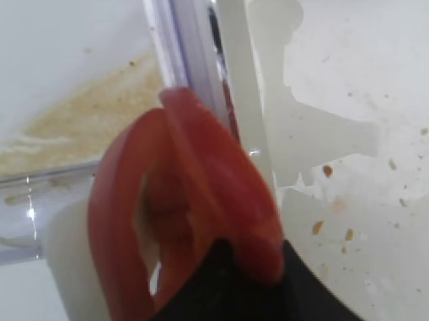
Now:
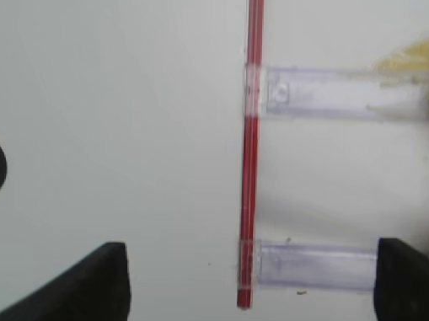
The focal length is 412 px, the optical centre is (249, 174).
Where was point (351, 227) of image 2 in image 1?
out of view
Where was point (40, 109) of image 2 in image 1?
out of view
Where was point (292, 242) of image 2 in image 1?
out of view
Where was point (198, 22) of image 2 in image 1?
out of view
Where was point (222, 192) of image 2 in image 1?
out of view
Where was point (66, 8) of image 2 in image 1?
out of view
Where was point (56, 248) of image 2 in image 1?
out of view
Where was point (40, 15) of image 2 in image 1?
out of view
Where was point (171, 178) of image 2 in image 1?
out of view
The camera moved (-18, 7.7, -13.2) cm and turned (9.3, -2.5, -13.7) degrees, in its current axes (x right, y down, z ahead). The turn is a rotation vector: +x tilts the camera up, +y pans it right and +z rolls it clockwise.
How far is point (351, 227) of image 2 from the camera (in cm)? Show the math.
In image 1: out of view, so can't triangulate
Depth ≈ 31.2 cm
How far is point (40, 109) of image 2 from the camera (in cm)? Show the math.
In image 1: out of view, so can't triangulate
Depth ≈ 32.1 cm
